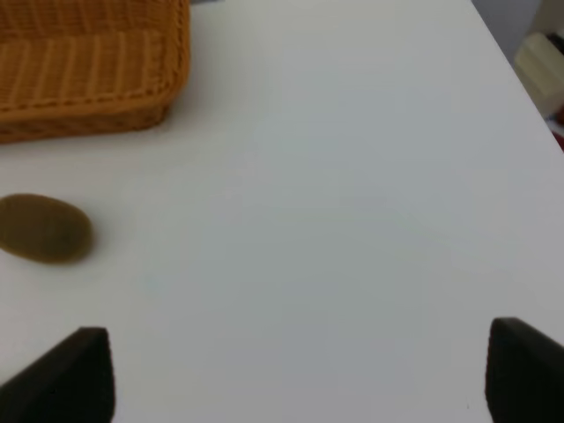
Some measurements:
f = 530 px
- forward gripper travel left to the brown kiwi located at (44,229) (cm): 25.3
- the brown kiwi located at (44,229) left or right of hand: left
